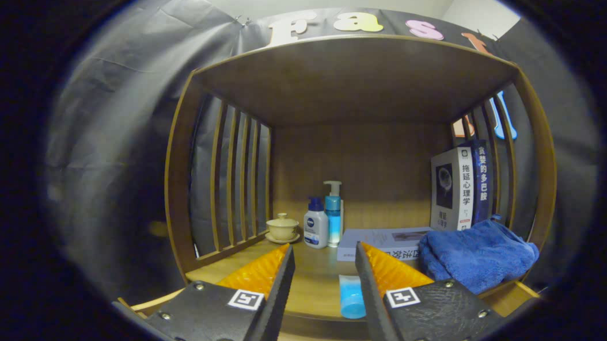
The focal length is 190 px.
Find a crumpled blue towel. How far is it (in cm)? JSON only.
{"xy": [475, 256], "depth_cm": 17.6}
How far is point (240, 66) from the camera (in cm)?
25.0
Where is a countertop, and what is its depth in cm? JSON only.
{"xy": [311, 282], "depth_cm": 25.6}
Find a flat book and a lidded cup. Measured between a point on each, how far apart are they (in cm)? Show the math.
Flat book: at (383, 241), depth ≈ 37.0 cm
Lidded cup: at (282, 227), depth ≈ 42.5 cm
Difference across the image ≈ 22.8 cm
Depth difference = 42.5 − 37.0 = 5.5 cm
Distance = √(difference across the image² + depth difference²) = √(22.8² + 5.5²) = 23.5 cm
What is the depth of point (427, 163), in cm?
49.9
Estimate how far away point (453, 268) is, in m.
0.167
